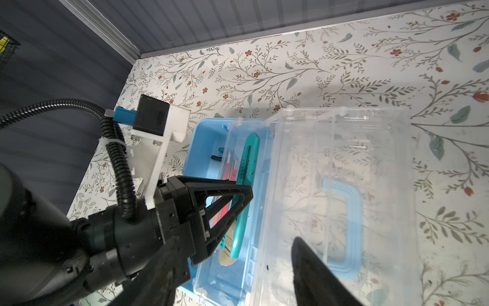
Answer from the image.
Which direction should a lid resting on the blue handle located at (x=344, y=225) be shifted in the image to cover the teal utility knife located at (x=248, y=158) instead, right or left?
left
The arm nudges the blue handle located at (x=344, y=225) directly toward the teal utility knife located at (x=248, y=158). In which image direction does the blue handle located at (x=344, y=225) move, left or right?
left
